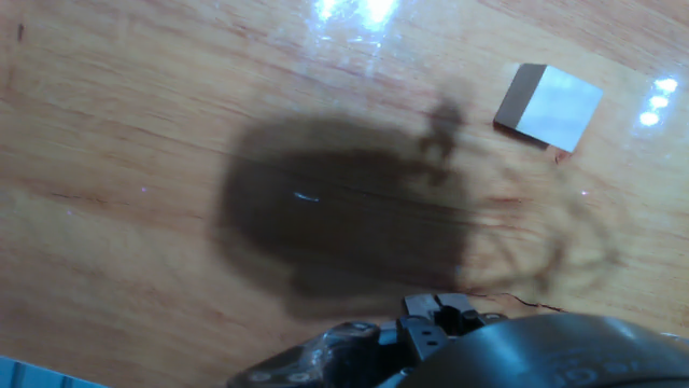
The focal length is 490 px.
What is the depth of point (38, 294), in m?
0.438
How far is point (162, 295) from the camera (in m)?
0.442
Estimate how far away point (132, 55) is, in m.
0.383
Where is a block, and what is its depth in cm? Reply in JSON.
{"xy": [551, 101], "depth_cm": 35.5}
